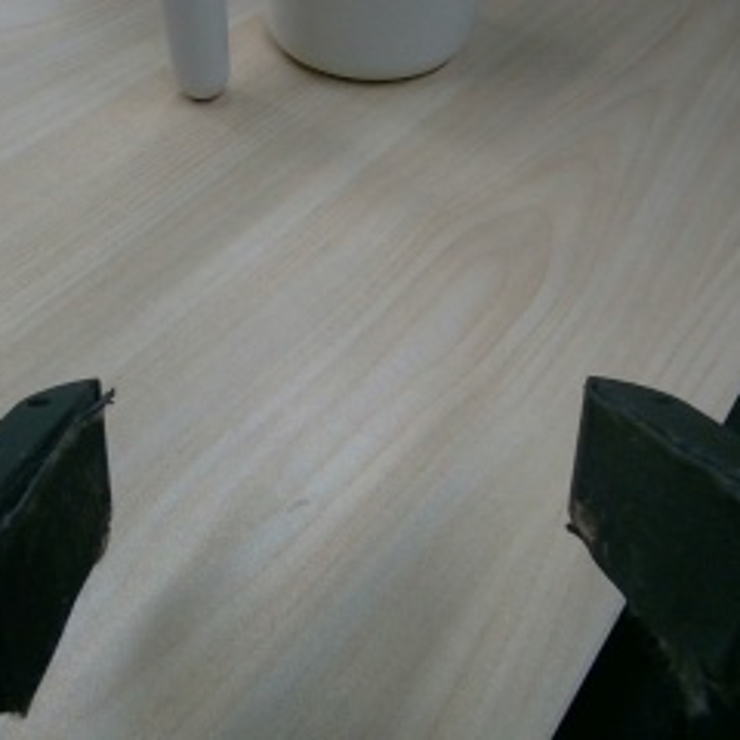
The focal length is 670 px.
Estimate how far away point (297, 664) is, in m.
0.117
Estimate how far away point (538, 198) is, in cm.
18.9
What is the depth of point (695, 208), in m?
0.188
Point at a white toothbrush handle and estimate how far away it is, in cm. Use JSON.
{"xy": [201, 53], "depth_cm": 19.4}
